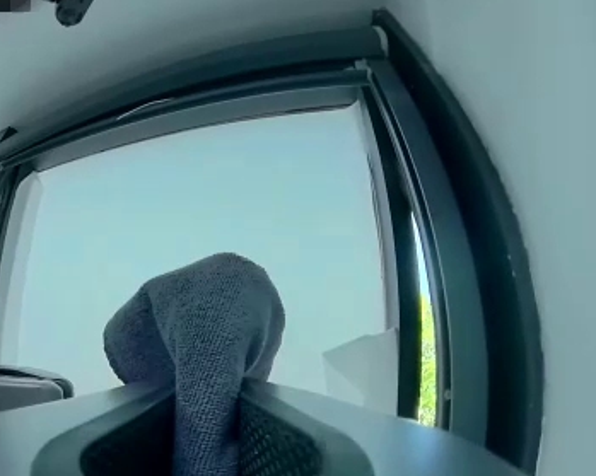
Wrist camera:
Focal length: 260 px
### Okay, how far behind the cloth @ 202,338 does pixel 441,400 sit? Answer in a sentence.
Pixel 441,400 sits 10 cm further back.

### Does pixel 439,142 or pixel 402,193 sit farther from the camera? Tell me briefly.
Probably pixel 402,193.

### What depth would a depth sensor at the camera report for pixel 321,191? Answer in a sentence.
It's 39 cm away.

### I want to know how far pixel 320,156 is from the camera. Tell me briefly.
Roughly 41 cm from the viewpoint.

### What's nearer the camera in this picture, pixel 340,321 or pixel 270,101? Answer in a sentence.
Pretty sure it's pixel 340,321.

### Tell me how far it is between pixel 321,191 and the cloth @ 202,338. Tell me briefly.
Best guess: 33 cm.

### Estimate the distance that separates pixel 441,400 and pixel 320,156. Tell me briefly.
Around 35 cm.

